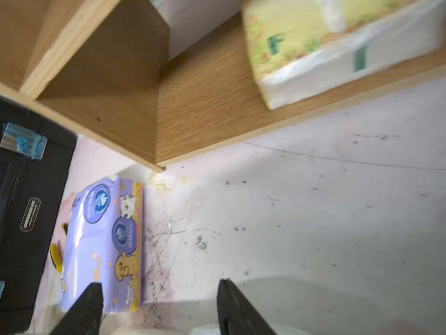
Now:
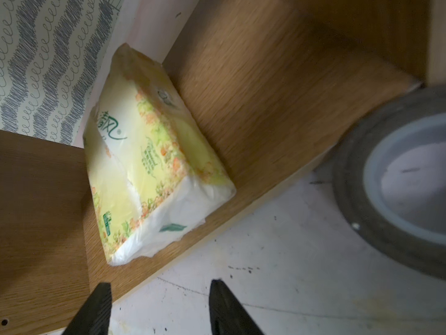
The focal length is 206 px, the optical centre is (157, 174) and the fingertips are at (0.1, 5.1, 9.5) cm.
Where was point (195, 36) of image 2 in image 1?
out of view
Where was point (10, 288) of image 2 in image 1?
[105, 96]
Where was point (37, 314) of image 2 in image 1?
[121, 132]
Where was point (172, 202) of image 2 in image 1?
[406, 16]
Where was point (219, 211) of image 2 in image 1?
[404, 66]
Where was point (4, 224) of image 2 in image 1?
[105, 39]
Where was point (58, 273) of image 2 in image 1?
[137, 113]
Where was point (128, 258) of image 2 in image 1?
[289, 79]
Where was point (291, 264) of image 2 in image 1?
[445, 133]
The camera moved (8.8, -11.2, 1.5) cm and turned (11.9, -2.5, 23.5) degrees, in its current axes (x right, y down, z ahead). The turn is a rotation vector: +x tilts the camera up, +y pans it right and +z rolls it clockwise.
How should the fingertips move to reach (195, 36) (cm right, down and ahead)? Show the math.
Match in image 1: out of view, so can't triangulate
Depth by eye ≈ 16.3 cm
Right of the camera ≈ 3.0 cm
Down from the camera ≈ -10.2 cm
Offset = (right, down, depth) − fingertips = (3.0, -10.2, 16.3) − (0.1, 5.1, 9.5) = (2.9, -15.3, 6.8) cm
Between the fingers? no
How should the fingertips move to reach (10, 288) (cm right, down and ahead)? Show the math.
Match in image 1: (105, 96)
Lens distortion: small, but non-square pixels can throw off triangulation
Depth by eye ≈ 21.0 cm
Right of the camera ≈ -15.0 cm
Down from the camera ≈ 10.8 cm
Offset = (right, down, depth) − fingertips = (-15.0, 10.8, 21.0) − (0.1, 5.1, 9.5) = (-15.1, 5.7, 11.5) cm
Between the fingers? no
